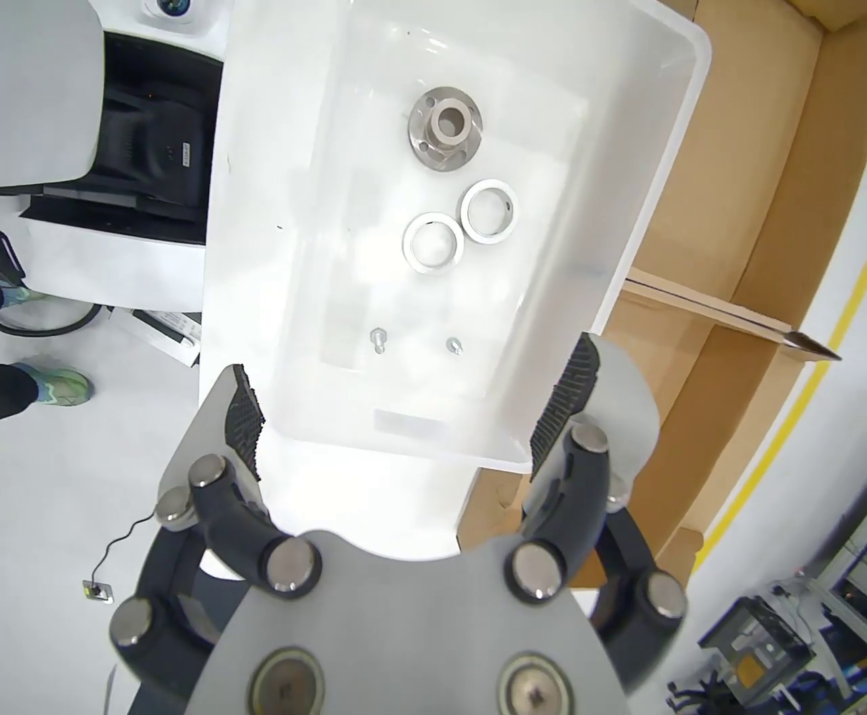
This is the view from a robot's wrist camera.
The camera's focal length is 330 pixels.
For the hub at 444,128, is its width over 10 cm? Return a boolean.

false

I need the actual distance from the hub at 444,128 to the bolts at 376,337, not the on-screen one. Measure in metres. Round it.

Close to 0.17 m.

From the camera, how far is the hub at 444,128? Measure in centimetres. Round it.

Roughly 23 cm.

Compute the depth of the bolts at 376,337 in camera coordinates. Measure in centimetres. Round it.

29 cm from the camera.

